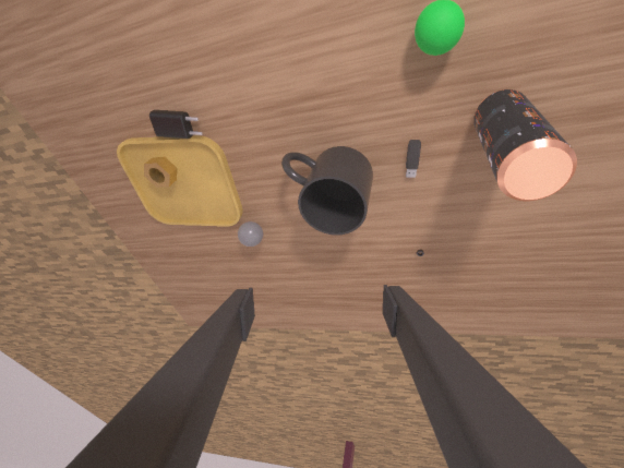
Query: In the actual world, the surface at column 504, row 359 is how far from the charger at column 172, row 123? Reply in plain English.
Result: Straight line: 2097mm.
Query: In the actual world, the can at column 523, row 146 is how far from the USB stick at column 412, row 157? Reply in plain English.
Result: Straight line: 157mm.
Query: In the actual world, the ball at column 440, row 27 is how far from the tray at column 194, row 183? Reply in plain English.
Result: Straight line: 378mm.
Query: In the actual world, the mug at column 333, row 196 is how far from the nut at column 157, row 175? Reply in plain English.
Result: Straight line: 267mm.
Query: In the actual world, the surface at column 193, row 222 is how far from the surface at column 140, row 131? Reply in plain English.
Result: Straight line: 154mm.
